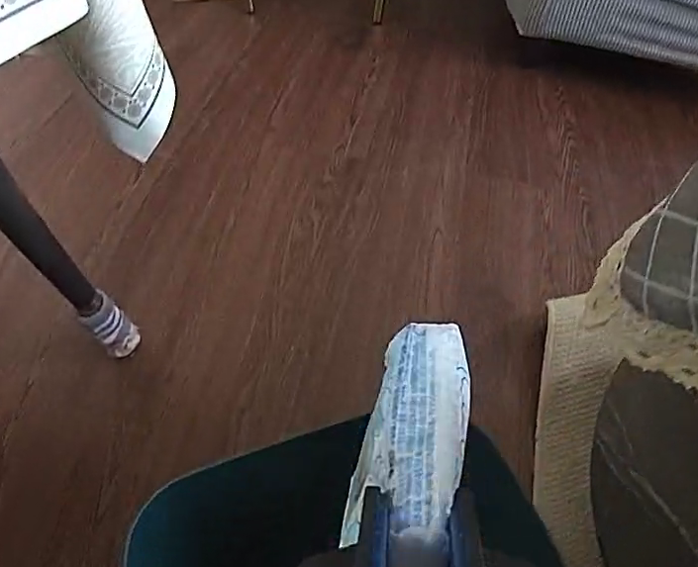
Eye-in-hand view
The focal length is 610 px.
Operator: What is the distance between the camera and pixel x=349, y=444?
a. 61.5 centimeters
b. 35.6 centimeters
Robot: b
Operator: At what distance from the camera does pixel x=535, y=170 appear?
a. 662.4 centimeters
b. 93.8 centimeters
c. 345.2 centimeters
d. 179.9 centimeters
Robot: b
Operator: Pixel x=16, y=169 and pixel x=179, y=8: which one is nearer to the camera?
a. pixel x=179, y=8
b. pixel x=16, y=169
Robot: b
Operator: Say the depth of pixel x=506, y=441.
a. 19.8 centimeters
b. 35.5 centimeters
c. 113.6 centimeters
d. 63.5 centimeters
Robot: d
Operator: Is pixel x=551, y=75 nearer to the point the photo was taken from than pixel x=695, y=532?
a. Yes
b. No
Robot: b
